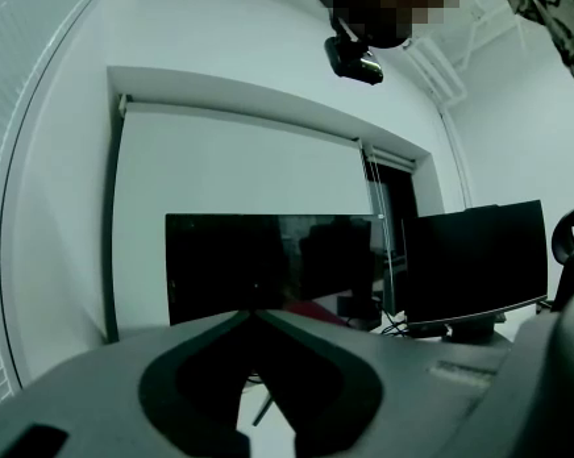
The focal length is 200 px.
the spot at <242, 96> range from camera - 69.7 cm.
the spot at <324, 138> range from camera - 101.3 cm.
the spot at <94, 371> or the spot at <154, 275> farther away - The spot at <154, 275>.
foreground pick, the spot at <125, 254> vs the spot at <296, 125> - The spot at <125, 254>.
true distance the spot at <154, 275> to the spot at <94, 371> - 63.1 cm.
